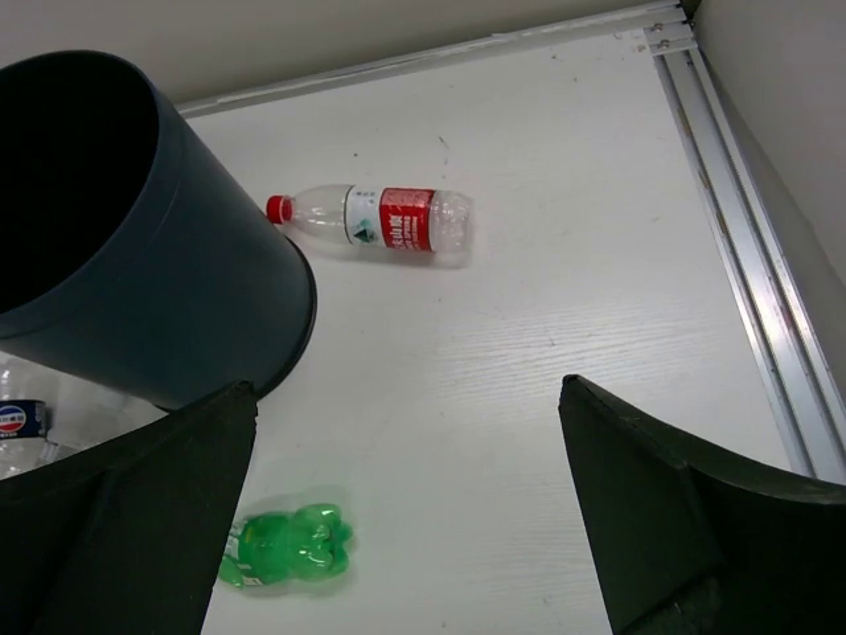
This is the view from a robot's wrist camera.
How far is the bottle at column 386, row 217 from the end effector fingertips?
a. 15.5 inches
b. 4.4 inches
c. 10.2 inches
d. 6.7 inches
a
